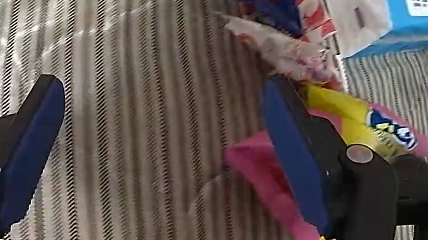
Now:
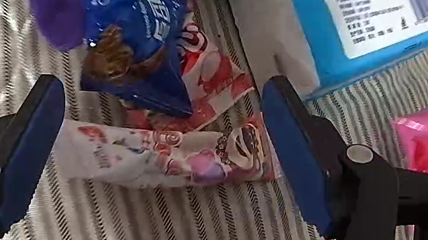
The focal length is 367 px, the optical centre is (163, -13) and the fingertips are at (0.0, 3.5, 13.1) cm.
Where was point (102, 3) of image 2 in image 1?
out of view
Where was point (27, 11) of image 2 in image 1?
out of view
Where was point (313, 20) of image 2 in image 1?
out of view
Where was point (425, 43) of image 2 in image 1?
out of view
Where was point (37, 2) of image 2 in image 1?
out of view
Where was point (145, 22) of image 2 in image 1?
out of view
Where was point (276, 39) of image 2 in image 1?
out of view
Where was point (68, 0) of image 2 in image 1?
out of view
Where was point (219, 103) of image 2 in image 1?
[314, 36]
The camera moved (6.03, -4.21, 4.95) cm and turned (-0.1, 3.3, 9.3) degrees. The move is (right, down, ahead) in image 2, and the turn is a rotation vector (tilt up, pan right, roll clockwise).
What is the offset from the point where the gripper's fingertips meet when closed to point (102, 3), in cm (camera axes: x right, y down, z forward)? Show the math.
Match in image 1: out of view, so can't triangulate
Depth by eye ~ 16.5 cm
Right of the camera = (x - centre x) * depth / focal length = (102 - 163) * 16.5 / 367 = -2.7 cm
Down from the camera = (y - centre y) * depth / focal length = (3 - (-13)) * 16.5 / 367 = 0.7 cm
Offset = (right, down, depth) - fingertips = (-2.7, 0.7, 16.5) - (0.0, 3.5, 13.1) = (-2.7, -2.8, 3.4) cm
Would the fingertips close on that exact spot? no
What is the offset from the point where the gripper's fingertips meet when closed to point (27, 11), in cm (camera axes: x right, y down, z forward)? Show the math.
Match in image 1: out of view, so can't triangulate
Depth by eye ~ 19.0 cm
Right of the camera ~ -7.4 cm
Down from the camera ~ 1.3 cm
Offset = (right, down, depth) - fingertips = (-7.4, 1.3, 19.0) - (0.0, 3.5, 13.1) = (-7.4, -2.2, 5.9) cm
Would the fingertips close on that exact spot? no
